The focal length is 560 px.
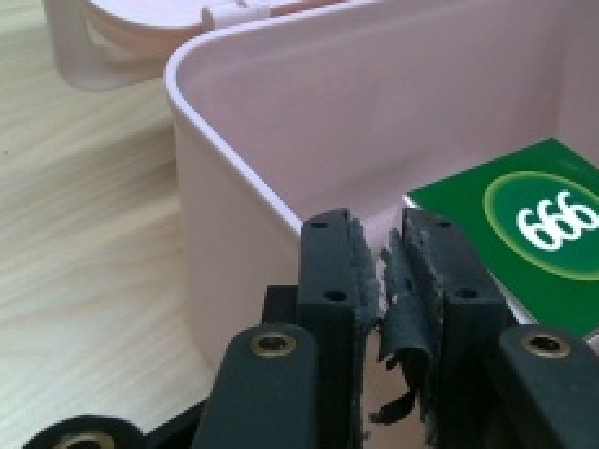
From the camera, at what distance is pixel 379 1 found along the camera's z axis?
0.645 feet

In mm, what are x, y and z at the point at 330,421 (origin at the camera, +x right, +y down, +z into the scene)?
(5, 28, 80)

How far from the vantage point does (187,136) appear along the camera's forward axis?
0.135 m

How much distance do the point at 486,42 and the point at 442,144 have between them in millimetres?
51

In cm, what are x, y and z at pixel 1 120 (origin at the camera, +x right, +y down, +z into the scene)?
(-16.2, -5.6, 31.5)

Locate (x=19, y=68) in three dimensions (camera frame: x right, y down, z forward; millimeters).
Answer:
(-168, -94, 347)

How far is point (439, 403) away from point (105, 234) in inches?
8.80

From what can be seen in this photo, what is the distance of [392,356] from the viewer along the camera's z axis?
83 mm

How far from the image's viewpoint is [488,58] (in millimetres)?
255

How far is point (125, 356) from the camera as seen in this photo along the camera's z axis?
231 millimetres

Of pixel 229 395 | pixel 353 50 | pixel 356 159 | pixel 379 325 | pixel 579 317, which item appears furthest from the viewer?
pixel 356 159

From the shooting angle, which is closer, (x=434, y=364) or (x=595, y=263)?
(x=434, y=364)

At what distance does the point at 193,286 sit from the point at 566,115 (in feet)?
0.680

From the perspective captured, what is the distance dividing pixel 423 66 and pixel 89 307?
17.4 cm

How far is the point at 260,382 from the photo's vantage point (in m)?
0.064

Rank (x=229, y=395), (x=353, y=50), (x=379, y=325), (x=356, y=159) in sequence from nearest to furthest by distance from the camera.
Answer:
(x=229, y=395) < (x=379, y=325) < (x=353, y=50) < (x=356, y=159)

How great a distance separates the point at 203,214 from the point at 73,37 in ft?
0.382

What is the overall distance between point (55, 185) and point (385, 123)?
0.167 meters

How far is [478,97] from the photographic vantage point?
26.7cm

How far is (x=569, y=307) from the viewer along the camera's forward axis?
175 mm

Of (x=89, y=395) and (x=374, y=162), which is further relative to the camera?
(x=374, y=162)

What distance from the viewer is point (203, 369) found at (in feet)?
0.758

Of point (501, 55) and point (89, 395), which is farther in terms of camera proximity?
point (501, 55)
